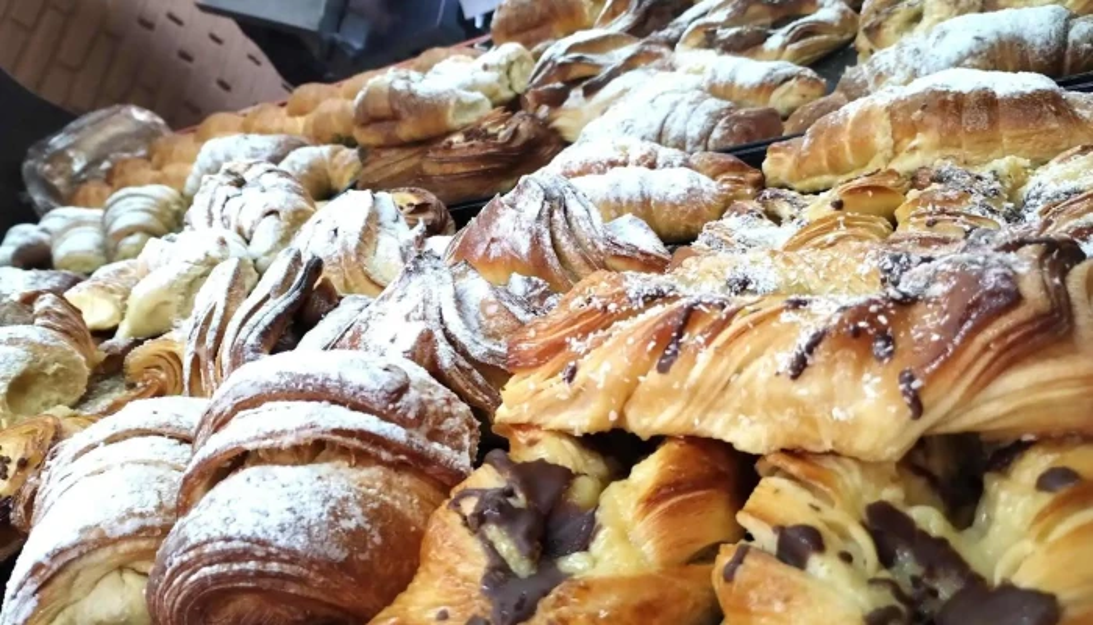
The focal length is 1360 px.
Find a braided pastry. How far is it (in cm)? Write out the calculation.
Pixel: (553, 236)
Endpoints: (459, 232), (662, 244)
Apparent size = √((662 - 459)² + (244 - 232)²) = 203 px
Physical size ≈ 11.3 cm
Distance from the camera = focal length × physical size / apparent size = 1360 × 11.3 / 203 = 75.7 cm
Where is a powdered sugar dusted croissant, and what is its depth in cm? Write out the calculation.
Pixel: (441, 328)
Endpoints: (319, 328), (506, 338)
Apparent size = √((506 - 319)² + (338 - 328)²) = 187 px
Physical size ≈ 9.2 cm
Distance from the camera = focal length × physical size / apparent size = 1360 × 9.2 / 187 = 66.9 cm
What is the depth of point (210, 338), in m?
0.782
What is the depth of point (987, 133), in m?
0.751
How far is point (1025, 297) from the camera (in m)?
0.469
